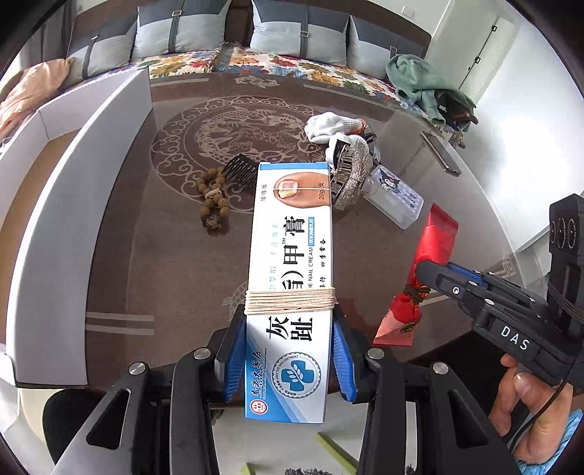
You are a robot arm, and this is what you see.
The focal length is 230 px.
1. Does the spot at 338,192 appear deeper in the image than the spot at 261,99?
Nope
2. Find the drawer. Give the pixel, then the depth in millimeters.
Not visible
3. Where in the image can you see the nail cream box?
290,278
